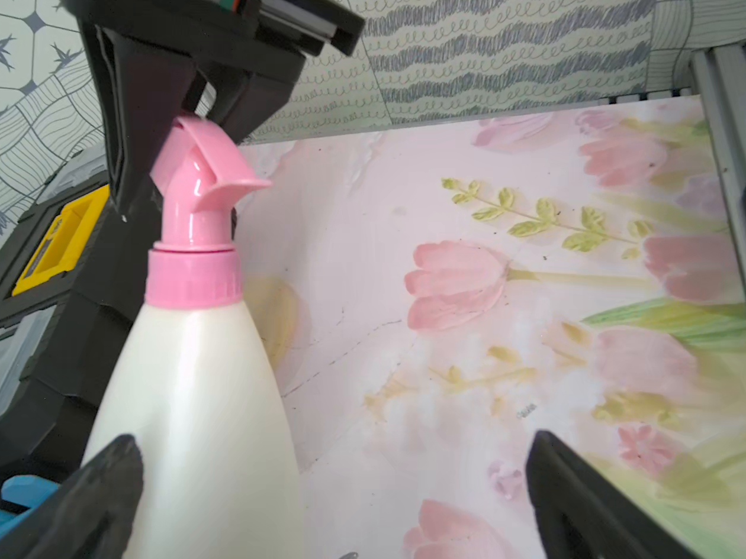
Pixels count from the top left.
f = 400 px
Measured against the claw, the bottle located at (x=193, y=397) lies left.
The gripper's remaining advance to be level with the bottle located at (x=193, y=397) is 24 mm.
